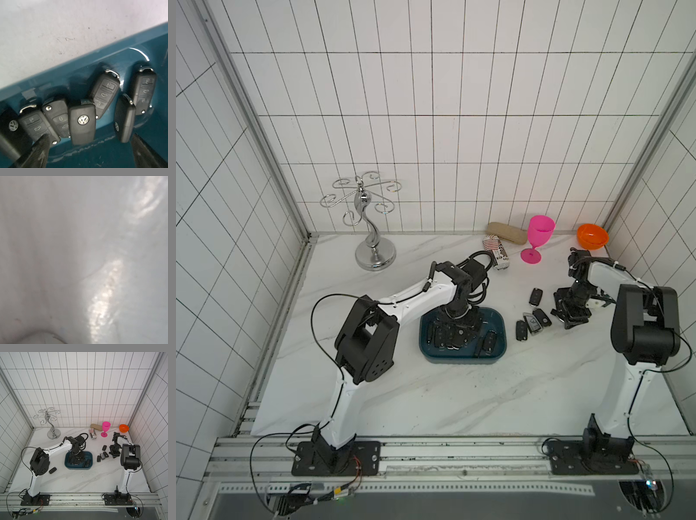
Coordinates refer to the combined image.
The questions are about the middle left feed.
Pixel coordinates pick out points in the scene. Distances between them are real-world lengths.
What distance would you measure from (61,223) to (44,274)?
0.018 metres

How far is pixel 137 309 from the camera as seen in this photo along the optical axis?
8.7 cm

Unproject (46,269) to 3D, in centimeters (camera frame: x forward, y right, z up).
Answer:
(6.8, -1.3, -0.3)

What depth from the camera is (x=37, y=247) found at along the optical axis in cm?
6.4

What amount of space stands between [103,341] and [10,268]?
5.1 cm

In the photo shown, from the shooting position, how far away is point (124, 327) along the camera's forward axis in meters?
0.089

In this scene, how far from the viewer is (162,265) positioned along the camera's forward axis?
81 millimetres

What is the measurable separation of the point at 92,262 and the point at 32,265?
0.069ft

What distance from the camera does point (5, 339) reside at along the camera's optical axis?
0.076m

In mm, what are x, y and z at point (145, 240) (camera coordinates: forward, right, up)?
(75, 19, 6)

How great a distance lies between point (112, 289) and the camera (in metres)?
0.079

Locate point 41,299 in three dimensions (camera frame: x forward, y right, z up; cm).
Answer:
(7.3, -1.6, -1.4)

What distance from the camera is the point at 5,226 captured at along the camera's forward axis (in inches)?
2.29

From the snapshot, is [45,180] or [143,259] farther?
[143,259]

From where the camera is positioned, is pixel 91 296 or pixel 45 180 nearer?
pixel 45 180

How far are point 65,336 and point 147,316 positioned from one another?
34 millimetres

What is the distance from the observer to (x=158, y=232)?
2.95 inches

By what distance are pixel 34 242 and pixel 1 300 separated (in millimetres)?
25

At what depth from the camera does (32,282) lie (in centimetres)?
6.9
